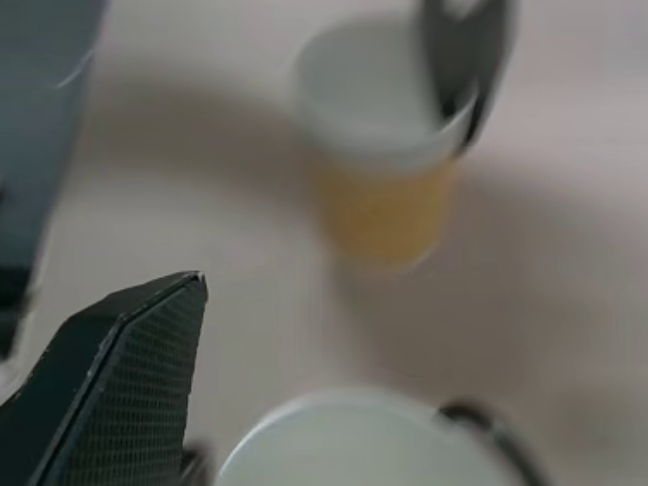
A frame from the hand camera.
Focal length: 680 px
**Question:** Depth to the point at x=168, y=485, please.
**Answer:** 8.5 centimetres

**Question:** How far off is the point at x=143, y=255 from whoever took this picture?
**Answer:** 30.2 centimetres

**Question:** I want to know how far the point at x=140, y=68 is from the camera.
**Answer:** 36.0 centimetres

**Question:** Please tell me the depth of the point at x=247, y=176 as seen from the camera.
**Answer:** 33.0 centimetres

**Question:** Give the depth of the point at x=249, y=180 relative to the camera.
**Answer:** 32.9 centimetres

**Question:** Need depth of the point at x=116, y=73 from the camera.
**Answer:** 35.5 centimetres

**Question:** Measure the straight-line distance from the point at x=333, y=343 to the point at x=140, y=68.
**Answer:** 18.0 centimetres

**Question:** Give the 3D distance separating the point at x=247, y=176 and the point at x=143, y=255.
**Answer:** 6.2 centimetres

